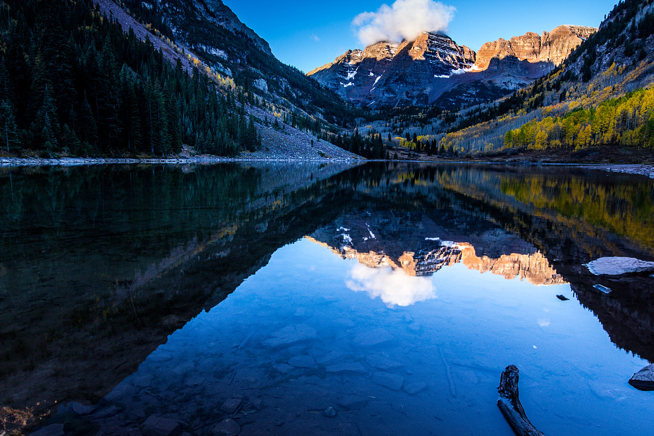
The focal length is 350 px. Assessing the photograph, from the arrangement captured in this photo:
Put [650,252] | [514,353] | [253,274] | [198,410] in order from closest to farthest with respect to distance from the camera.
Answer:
[198,410], [514,353], [253,274], [650,252]

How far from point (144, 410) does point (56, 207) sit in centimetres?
1737

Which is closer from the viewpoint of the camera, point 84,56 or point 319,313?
point 319,313

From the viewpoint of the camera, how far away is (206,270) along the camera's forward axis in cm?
1008

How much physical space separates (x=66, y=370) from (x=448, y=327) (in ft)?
22.7

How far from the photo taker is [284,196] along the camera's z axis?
28556 mm

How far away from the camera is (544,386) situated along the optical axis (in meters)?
5.48

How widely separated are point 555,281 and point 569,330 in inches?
139

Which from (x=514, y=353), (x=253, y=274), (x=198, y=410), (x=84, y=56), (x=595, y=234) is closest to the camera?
(x=198, y=410)

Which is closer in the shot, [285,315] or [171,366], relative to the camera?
[171,366]

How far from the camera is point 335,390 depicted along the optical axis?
205 inches

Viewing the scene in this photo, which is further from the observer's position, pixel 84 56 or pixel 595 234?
pixel 84 56

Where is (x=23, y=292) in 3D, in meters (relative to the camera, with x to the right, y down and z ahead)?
(-7.02, 1.72, 7.76)

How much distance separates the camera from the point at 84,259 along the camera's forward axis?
10.2 m

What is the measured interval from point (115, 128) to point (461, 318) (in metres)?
75.6

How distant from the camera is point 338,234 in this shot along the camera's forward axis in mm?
16274

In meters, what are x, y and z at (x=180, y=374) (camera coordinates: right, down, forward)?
(-2.29, 2.44, 5.33)

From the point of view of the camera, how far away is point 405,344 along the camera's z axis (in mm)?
6625

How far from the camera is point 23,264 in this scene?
30.8 feet

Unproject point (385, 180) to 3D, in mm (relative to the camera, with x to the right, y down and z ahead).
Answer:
(8408, -5385, 52167)

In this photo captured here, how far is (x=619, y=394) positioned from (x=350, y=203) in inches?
879

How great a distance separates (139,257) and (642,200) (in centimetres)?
3450

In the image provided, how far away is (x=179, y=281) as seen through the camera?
9.12 meters
